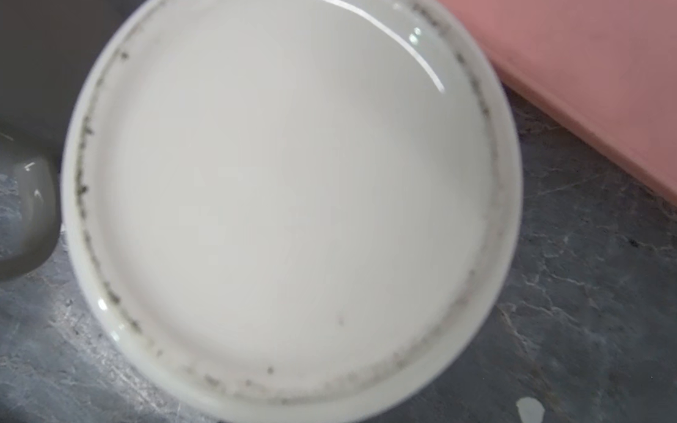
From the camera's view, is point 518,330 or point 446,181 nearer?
point 446,181

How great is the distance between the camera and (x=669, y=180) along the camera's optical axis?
0.154 meters

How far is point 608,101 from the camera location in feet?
0.519

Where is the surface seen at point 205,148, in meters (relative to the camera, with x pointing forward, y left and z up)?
(0.065, 0.022, 0.010)

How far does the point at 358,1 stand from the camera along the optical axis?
0.071 m

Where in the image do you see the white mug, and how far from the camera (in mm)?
[289, 184], 66 mm

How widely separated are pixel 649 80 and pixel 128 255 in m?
0.176

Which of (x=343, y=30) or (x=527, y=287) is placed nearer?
(x=343, y=30)

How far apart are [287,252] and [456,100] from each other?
3.6 centimetres

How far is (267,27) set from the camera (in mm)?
69

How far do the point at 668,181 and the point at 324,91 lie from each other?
0.450 feet

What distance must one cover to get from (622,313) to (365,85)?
0.133 metres

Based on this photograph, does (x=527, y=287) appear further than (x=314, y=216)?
Yes

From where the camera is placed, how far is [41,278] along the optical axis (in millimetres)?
139

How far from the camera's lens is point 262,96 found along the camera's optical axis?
6.7 centimetres

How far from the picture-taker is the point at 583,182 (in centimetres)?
15.8

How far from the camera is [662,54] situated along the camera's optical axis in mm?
161

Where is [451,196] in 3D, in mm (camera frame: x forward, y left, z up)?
(69, -17, 2)
